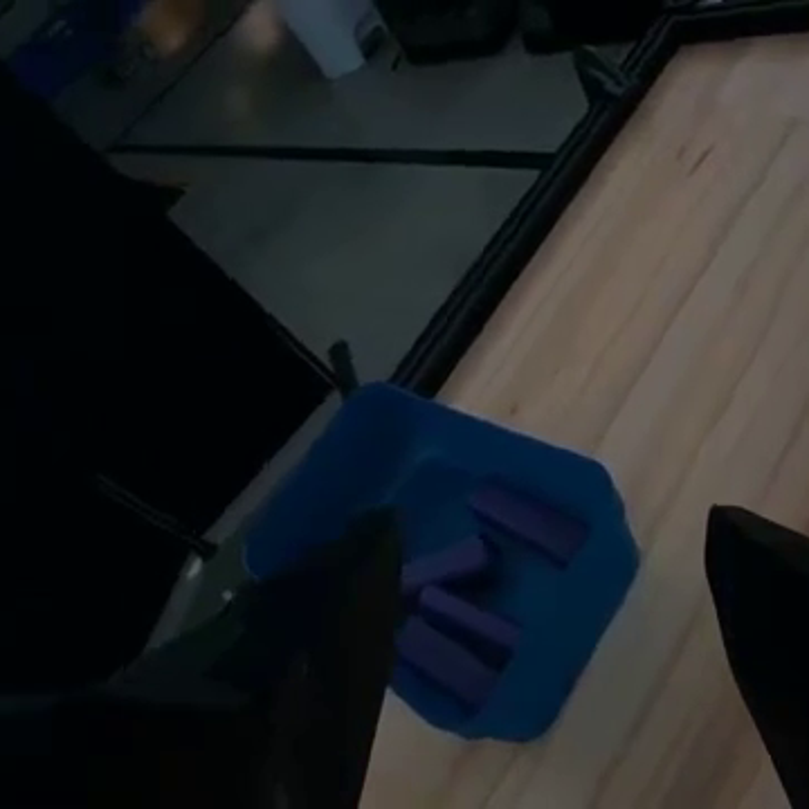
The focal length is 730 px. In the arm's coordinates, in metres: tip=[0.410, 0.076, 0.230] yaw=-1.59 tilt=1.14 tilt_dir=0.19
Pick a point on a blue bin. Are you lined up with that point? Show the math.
Blue bin: at (484, 574)
Spot straight below the gripper: below the image
Gap right in the image ≈ -0.111 m
Gap up in the image ≈ 0.133 m
Image right, in the arm's axes = (cos(yaw), sin(yaw)) = (cos(-1.59), sin(-1.59)) = (-0.019, -1.000)
Image up, in the arm's axes = (-sin(yaw), cos(yaw)) = (1.000, -0.019)
Move = gap right · image right + gap up · image up = -0.111 · (-0.019, -1.000) + 0.133 · (1.000, -0.019) = (0.135, 0.108) m
Target = tip + move = (0.410, 0.076) + (0.135, 0.108) = (0.545, 0.184) m
Length of the move = √(0.135² + 0.108²) = 0.173 m
Lined up (within 0.02 m)? 0.173 ≥ 0.02, so no
